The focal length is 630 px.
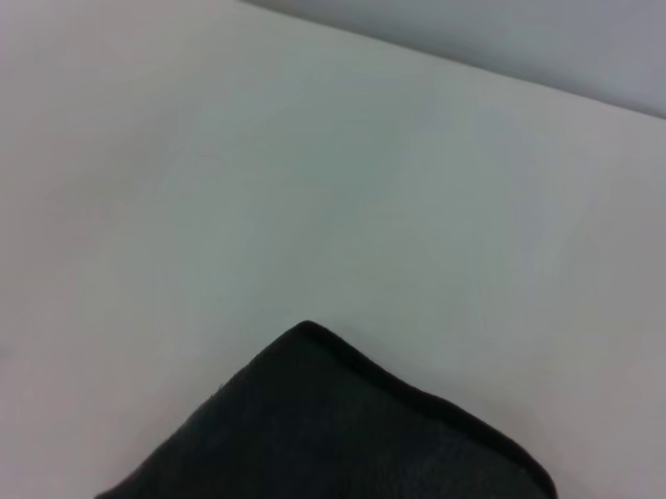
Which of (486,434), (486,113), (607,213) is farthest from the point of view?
(486,113)

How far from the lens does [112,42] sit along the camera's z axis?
458 millimetres

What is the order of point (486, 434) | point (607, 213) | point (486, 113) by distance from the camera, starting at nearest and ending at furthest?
1. point (486, 434)
2. point (607, 213)
3. point (486, 113)

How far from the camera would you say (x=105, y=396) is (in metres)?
0.289

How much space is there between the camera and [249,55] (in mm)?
432

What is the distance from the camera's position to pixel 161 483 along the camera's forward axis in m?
0.245

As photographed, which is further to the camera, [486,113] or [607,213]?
[486,113]

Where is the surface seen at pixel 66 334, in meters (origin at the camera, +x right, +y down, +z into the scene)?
(-0.134, 0.041, 0.312)

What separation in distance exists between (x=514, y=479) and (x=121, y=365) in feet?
0.595

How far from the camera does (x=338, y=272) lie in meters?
0.318

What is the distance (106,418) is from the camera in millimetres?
282

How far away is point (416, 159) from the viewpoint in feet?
1.183

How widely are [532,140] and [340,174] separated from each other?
0.111 meters

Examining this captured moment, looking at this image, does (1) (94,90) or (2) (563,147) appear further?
(1) (94,90)

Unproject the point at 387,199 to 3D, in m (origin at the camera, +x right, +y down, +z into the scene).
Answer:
(0.026, -0.029, 0.345)

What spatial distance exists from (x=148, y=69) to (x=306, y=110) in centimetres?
12.3

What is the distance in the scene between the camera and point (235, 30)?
0.449 m

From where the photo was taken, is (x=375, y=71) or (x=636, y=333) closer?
(x=636, y=333)

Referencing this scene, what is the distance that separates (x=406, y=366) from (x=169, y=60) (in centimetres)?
28.1

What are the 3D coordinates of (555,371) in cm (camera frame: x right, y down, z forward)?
(9.4, 5.3, 27.7)

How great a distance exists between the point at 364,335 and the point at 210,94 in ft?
0.679

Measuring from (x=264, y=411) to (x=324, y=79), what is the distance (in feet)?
0.765

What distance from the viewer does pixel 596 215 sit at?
32.6cm
